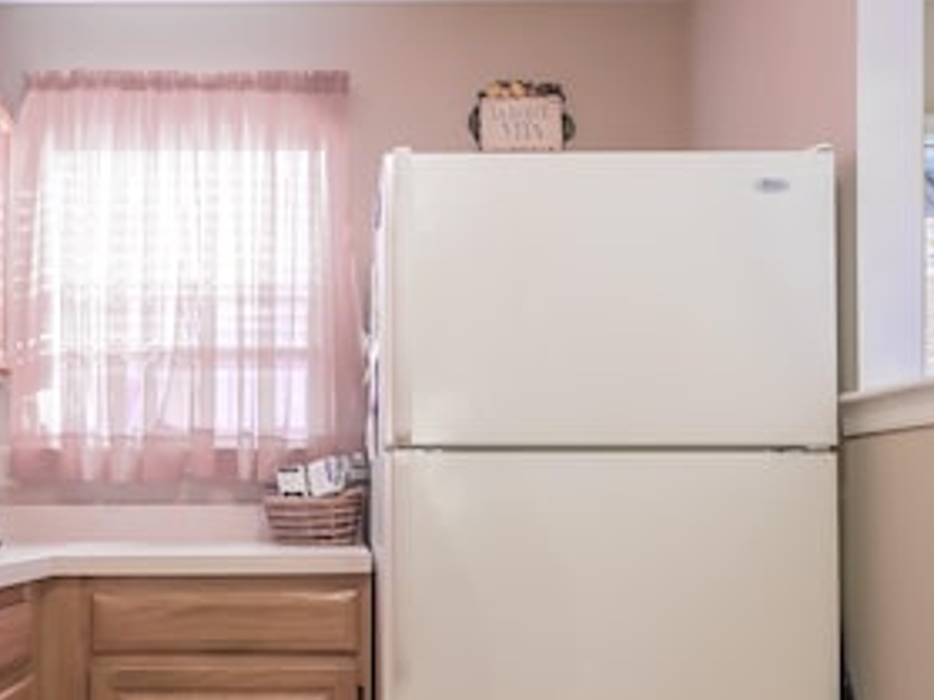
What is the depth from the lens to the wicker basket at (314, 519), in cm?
258.0
